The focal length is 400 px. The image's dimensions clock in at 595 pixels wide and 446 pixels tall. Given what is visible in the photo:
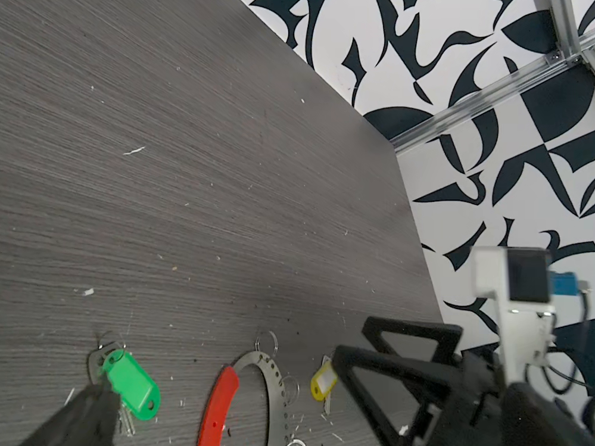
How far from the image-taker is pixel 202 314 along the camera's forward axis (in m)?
0.335

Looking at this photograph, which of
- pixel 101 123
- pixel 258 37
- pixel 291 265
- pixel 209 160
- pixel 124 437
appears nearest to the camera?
pixel 124 437

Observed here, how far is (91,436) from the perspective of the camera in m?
0.091

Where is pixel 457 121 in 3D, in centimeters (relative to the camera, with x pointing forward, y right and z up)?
(94.1, 38.7, 23.2)

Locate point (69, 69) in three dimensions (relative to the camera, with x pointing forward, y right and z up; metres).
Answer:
(0.305, -0.178, 0.113)

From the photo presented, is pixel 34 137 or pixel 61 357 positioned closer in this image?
pixel 61 357

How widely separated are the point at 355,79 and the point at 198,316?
0.629 meters

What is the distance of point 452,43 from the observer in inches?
30.24

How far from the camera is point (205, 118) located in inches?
16.55

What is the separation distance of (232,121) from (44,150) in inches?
8.74

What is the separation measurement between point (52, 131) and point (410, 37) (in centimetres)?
66.6

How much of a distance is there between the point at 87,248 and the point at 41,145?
7.3cm

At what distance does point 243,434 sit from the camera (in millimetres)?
330

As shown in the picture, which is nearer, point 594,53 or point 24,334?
point 24,334

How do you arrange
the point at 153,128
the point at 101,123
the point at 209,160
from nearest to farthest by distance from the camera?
1. the point at 101,123
2. the point at 153,128
3. the point at 209,160

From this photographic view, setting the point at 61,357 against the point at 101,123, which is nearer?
the point at 61,357

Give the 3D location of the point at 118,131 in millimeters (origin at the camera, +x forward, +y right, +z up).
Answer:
(324, -147, 71)

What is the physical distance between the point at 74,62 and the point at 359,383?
311 millimetres

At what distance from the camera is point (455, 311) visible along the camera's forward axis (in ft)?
2.822

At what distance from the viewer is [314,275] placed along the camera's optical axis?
48.9cm

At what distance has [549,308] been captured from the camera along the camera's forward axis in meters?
0.248

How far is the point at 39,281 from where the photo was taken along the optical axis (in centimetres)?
24.4

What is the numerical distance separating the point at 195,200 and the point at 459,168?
737 mm
